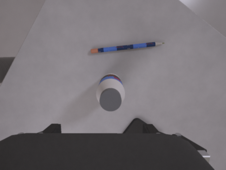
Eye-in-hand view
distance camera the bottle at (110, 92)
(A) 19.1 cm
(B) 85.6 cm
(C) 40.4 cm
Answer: A
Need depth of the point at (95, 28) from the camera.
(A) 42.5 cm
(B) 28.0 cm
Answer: B
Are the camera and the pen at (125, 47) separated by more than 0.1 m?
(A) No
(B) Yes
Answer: B
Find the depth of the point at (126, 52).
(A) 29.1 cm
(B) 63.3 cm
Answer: A
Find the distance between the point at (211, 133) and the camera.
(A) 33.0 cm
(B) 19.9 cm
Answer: A
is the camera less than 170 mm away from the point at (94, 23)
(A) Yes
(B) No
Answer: B
